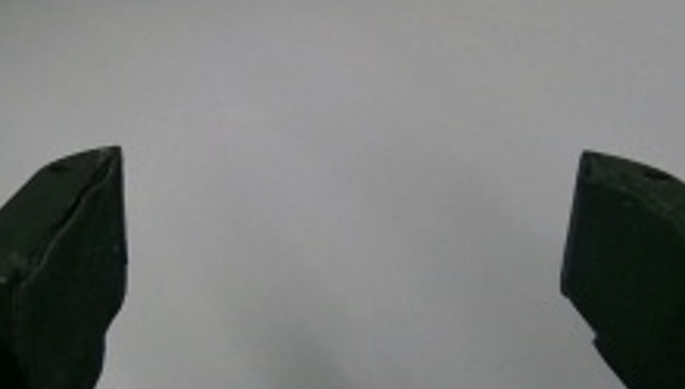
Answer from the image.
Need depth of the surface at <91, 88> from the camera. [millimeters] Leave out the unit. 224
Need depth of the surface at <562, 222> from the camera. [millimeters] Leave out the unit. 185
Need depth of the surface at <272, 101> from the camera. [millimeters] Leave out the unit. 216
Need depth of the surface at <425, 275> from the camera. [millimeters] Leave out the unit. 178
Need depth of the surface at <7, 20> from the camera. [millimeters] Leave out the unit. 249
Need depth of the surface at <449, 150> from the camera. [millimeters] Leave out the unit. 201
